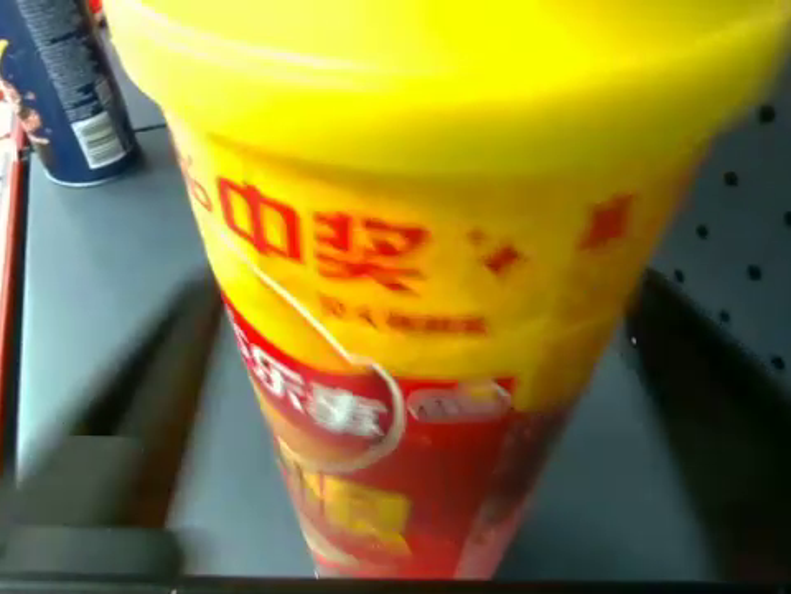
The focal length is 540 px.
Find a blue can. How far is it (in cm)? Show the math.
Pixel: (37, 32)
Opposite edges: (12, 102), (104, 54)
Apparent size = √((104 - 12)² + (102 - 54)²) = 104 px
True size ≈ 6.2 cm
Distance = focal length × true size / apparent size = 540 × 6.2 / 104 = 32.2 cm
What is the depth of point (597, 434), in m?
0.254
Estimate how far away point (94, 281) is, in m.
0.315
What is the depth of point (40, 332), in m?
0.288
